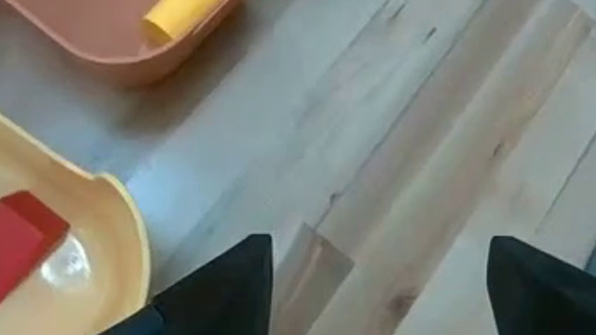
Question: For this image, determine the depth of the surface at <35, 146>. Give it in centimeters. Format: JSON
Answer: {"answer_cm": 23.4}

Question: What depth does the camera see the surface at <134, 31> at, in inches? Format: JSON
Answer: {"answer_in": 12.8}

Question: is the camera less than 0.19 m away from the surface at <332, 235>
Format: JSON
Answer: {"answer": false}

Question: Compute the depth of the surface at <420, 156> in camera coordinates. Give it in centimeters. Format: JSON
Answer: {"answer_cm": 35.2}

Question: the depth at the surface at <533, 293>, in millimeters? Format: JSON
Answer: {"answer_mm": 85}

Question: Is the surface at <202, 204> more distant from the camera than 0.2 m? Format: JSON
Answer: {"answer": true}

